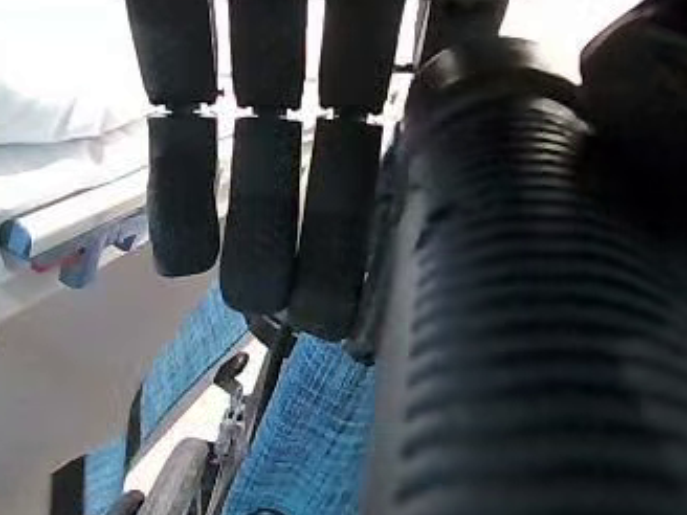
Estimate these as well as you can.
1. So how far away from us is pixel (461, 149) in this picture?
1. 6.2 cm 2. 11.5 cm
1. 6.2 cm
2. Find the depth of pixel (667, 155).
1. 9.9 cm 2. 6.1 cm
2. 6.1 cm
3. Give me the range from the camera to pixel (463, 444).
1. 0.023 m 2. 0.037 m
2. 0.037 m
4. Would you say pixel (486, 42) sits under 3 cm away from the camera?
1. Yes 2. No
2. No
